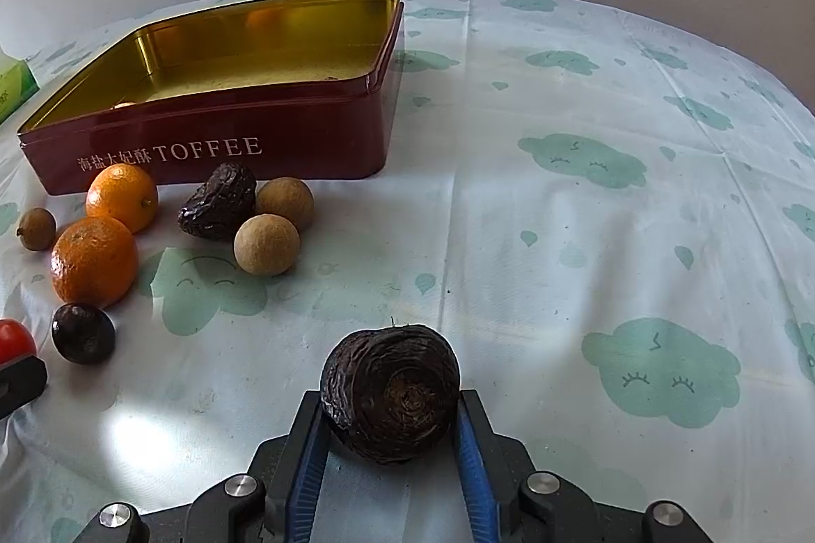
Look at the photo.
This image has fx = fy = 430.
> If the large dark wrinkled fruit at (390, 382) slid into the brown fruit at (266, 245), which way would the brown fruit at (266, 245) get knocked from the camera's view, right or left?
left
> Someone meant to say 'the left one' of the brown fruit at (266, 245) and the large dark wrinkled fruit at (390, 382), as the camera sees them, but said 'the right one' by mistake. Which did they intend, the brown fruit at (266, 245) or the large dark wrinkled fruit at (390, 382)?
the brown fruit
